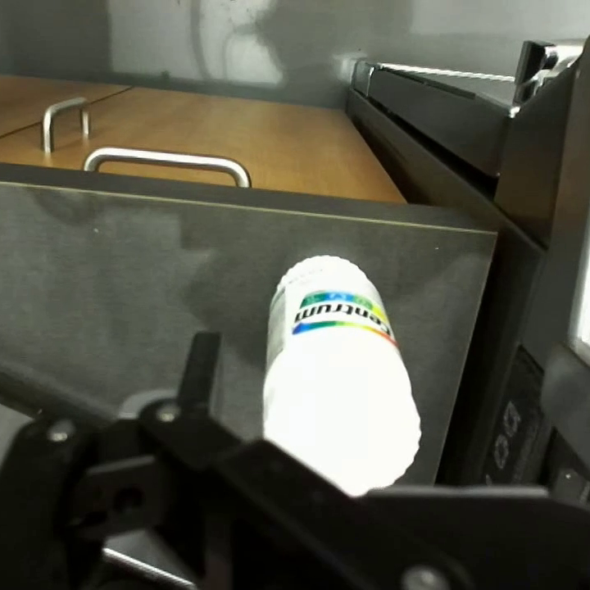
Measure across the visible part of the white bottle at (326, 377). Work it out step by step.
Actual size ≈ 5.2 cm
Edges: (264, 394), (400, 359)
Size in pixels = √((400 − 264)² + (394 − 359)²) = 140 px
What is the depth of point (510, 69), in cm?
106.9
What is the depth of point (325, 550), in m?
0.074
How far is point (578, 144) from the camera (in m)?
0.232
